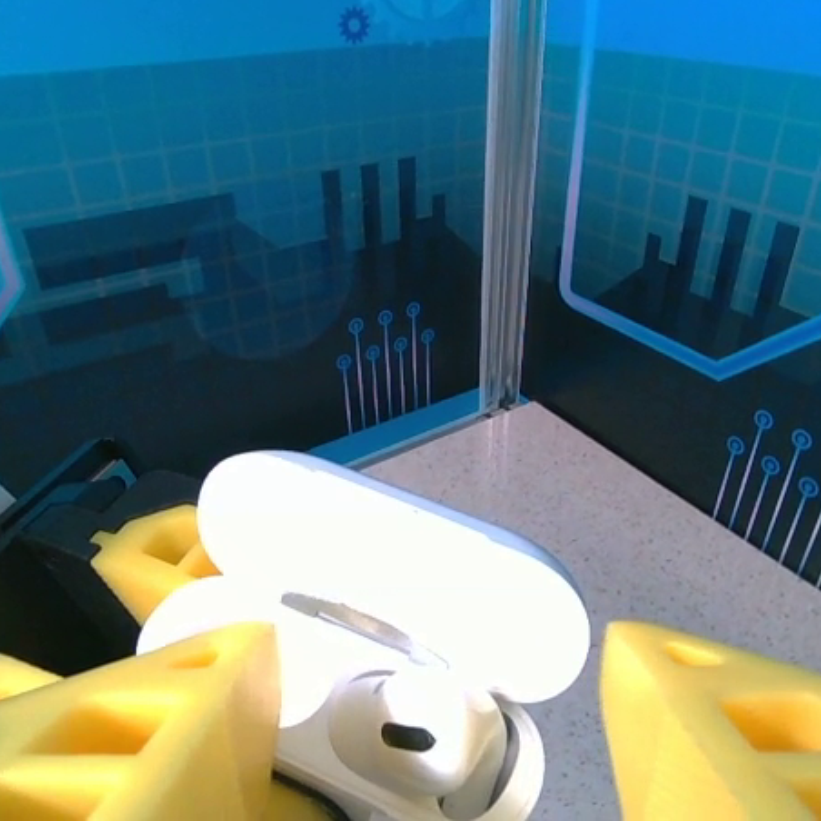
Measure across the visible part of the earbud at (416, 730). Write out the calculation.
Actual size ≈ 2.5 cm
Edges: (334, 693), (502, 768)
Apparent size = √((502 - 334)² + (768 - 693)²) = 184 px
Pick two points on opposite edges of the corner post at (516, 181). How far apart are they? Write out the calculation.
Actual size ≈ 5.4 cm
Edges: (485, 180), (534, 182)
Apparent size = √((534 - 485)² + (182 - 180)²) = 49 px
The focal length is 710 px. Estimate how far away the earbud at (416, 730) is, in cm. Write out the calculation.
Depth = focal length × actual size / apparent size = 710 × 2.5 / 184 = 9.6 cm
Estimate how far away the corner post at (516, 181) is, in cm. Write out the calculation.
Depth = focal length × actual size / apparent size = 710 × 5.4 / 49 = 78.2 cm
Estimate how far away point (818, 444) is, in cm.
59.1
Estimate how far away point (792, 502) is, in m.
0.625
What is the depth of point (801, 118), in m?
0.529
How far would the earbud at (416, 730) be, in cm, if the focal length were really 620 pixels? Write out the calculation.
Depth = focal length × actual size / apparent size = 620 × 2.5 / 184 = 8.4 cm
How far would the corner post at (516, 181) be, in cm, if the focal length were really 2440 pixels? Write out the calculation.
Depth = focal length × actual size / apparent size = 2440 × 5.4 / 49 = 268.9 cm
